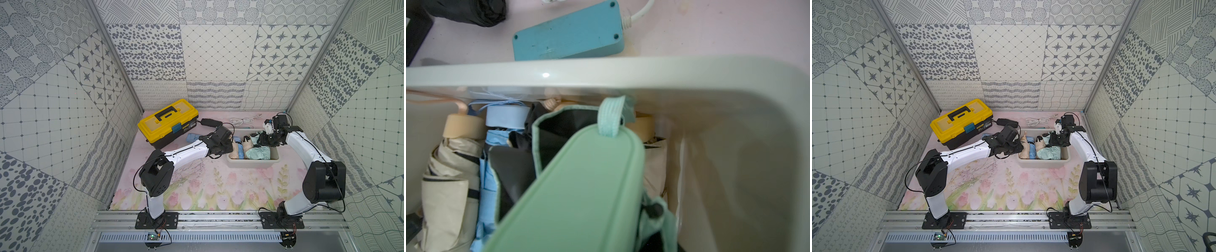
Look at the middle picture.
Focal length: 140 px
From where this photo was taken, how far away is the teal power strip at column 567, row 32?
18.5 centimeters.

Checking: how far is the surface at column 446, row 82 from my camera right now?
8.3 centimeters.

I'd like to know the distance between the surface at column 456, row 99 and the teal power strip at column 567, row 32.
14.0 centimeters.

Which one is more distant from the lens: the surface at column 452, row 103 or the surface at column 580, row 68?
The surface at column 452, row 103.

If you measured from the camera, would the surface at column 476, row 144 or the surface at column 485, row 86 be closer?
The surface at column 485, row 86.

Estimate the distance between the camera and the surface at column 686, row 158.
14.7 centimeters.

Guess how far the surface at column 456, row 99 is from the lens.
14.0 centimeters.

